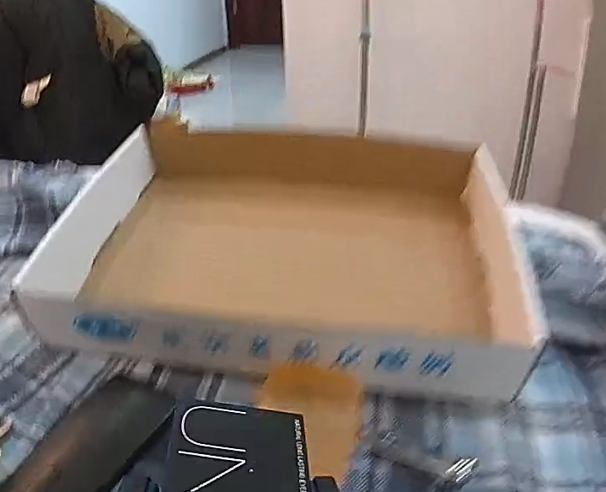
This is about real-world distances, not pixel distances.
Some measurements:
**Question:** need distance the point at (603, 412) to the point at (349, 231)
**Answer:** 18.3cm

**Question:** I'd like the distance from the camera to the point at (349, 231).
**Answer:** 32.4cm

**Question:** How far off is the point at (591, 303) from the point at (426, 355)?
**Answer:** 11.8cm

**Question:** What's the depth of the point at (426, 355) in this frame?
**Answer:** 20.5cm

